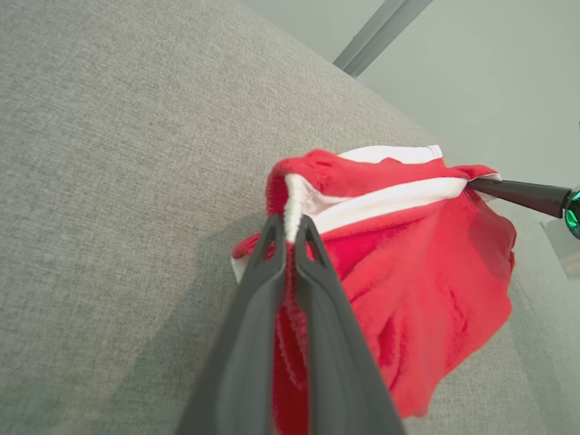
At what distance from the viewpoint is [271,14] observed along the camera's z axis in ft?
1.79

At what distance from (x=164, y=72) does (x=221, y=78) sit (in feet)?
0.13

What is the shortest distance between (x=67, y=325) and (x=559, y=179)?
124.0cm

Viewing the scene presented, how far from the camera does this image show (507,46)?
1.955ft

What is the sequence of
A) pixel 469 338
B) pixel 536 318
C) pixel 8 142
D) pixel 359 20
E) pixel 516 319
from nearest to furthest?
pixel 8 142, pixel 469 338, pixel 516 319, pixel 536 318, pixel 359 20

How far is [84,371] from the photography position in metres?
0.10

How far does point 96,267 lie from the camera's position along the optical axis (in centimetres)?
11.6

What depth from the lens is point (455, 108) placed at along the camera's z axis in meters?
0.73

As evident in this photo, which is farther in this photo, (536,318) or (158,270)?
(536,318)

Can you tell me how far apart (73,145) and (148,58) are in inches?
3.16

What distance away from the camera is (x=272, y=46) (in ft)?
0.88

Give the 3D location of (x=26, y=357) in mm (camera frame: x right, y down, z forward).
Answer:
(-91, 49, 95)

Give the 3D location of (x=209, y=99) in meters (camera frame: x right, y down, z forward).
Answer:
(-0.052, -0.077, 0.186)

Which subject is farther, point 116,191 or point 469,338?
point 469,338

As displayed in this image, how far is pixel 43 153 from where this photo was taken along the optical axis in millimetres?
119

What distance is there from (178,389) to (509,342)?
0.30 meters

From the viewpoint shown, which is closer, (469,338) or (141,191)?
(141,191)

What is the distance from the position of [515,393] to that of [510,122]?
74.6cm

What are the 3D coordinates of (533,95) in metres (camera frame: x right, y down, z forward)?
(0.580, -0.291, 0.688)

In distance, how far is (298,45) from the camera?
307mm

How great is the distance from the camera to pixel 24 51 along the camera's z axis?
5.15 inches

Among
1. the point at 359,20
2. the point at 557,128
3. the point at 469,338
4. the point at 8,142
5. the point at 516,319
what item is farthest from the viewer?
the point at 557,128

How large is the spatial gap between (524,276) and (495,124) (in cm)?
56.0
